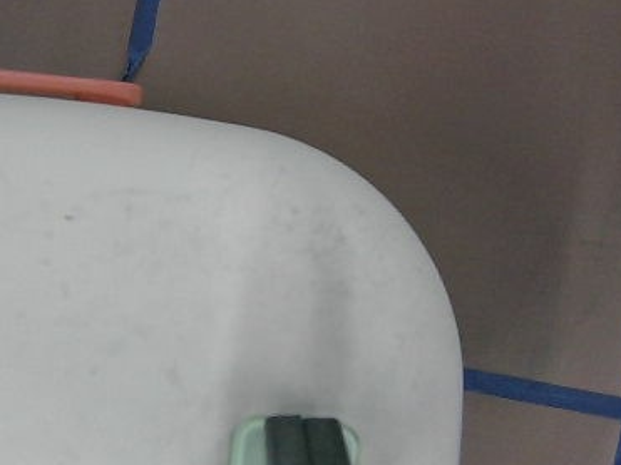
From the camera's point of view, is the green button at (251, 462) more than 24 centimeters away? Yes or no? no
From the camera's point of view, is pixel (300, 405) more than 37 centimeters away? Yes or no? no
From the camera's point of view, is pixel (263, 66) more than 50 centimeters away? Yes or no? no
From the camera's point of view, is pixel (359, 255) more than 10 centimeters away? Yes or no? yes
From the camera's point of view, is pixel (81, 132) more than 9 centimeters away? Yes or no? yes
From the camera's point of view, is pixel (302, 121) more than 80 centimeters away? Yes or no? no
